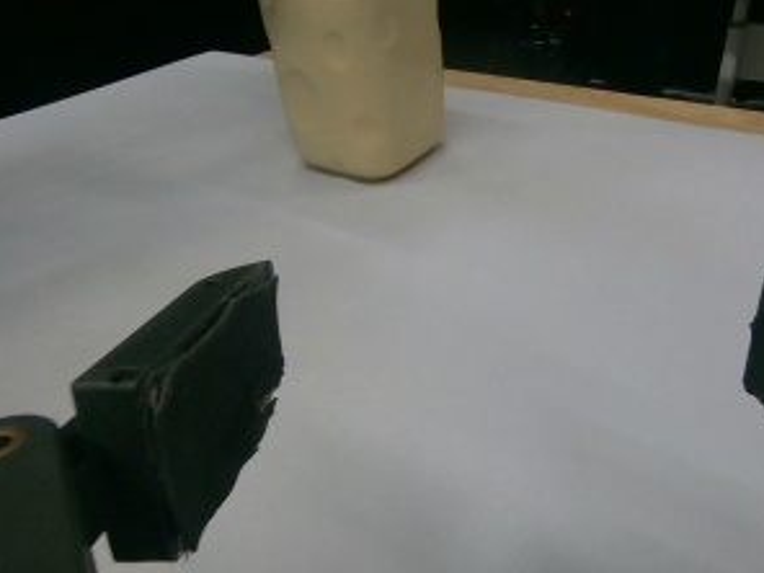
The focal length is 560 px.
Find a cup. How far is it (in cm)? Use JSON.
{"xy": [354, 68], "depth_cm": 30.2}
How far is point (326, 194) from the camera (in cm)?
34.3
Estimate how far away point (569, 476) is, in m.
0.18
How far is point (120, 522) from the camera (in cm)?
6.2
